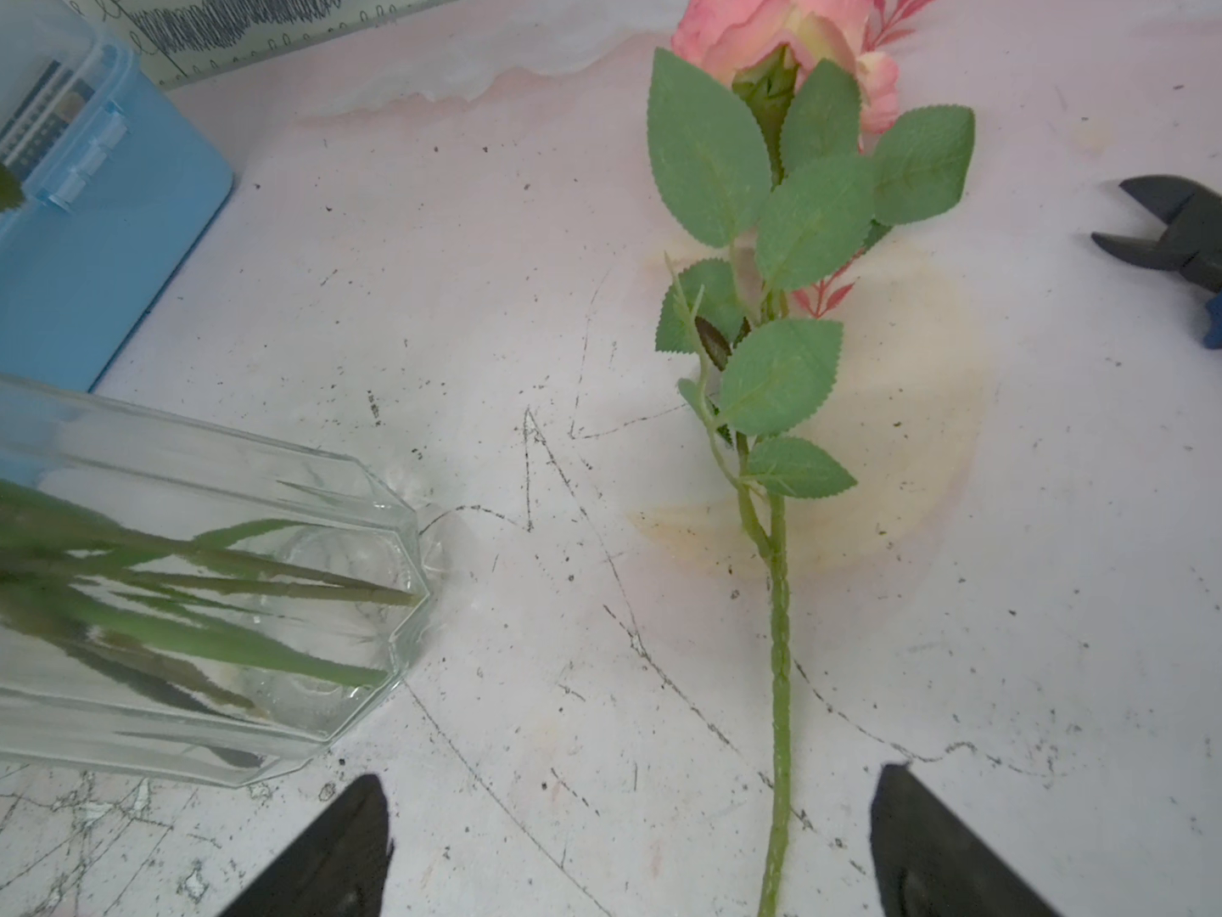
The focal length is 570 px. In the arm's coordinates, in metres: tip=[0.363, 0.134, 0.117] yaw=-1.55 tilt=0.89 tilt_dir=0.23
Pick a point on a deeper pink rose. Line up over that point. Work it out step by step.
Deeper pink rose: pixel (745, 18)
Spot straight below the gripper: (699, 774)
Offset right in the image ~ 0.034 m
Offset up in the image ~ 0.199 m
Image right, in the arm's axes = (cos(yaw), sin(yaw)) = (cos(-1.55), sin(-1.55)) = (0.021, -1.000)
Image up, in the arm's axes = (-sin(yaw), cos(yaw)) = (1.000, 0.021)
Move = offset right * image right + offset up * image up = 0.034 * (0.021, -1.000) + 0.199 * (1.000, 0.021) = (0.200, -0.030) m
Target = tip + move = (0.363, 0.134) + (0.200, -0.030) = (0.563, 0.104) m
Distance to move = sqrt(0.200**2 + (-0.030)**2) = 0.202 m
Lined up before moving (within 0.02 m)? 0.202 >= 0.02, so no
